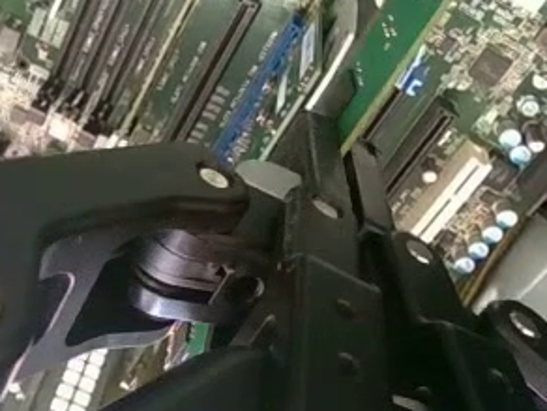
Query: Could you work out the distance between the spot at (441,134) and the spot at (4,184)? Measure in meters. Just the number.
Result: 0.205
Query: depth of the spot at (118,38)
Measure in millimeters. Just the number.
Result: 269
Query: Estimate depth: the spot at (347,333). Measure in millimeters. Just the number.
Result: 92
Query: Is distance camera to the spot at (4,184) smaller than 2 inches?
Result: no
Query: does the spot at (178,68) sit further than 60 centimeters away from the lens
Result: no
